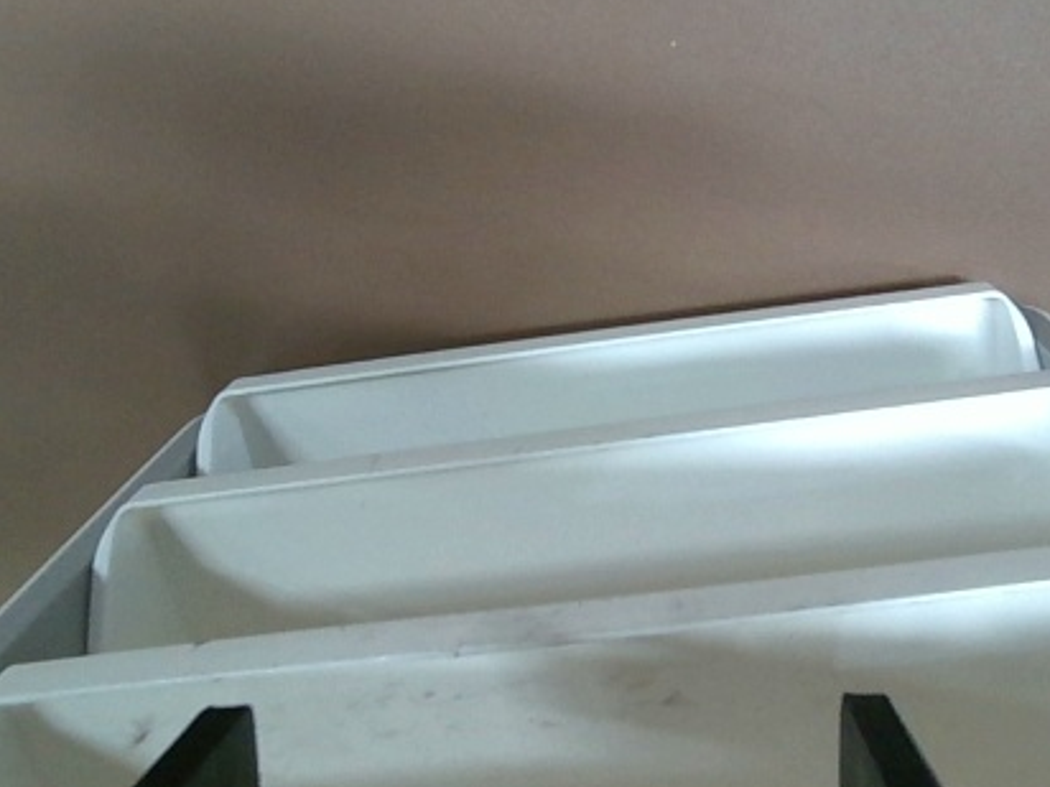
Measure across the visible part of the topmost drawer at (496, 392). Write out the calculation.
True size ~ 25.3 cm
Opposite edges: (203, 431), (1024, 323)
Size in the image = sqrt((1024 - 203)**2 + (431 - 323)**2) = 828 px
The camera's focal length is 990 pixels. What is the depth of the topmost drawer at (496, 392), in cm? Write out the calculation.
Distance = focal length * true size / size in the image = 990 * 25.3 / 828 = 30.2 cm
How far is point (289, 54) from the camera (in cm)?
29.4
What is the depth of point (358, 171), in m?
0.307
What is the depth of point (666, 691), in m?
0.188
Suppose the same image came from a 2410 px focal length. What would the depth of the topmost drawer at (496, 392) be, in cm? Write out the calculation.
Distance = focal length * true size / size in the image = 2410 * 25.3 / 828 = 73.6 cm
